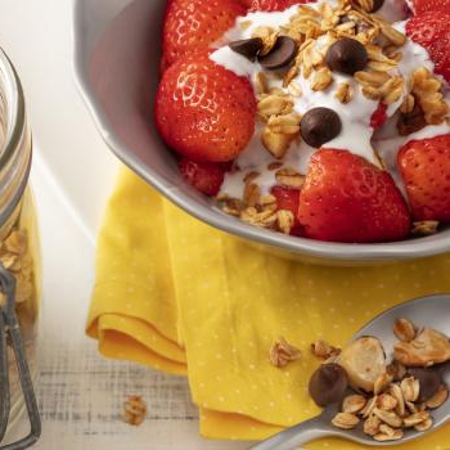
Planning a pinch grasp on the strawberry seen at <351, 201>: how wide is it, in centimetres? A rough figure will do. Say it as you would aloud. three centimetres
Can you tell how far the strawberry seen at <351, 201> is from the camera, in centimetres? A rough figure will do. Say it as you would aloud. fifty-three centimetres
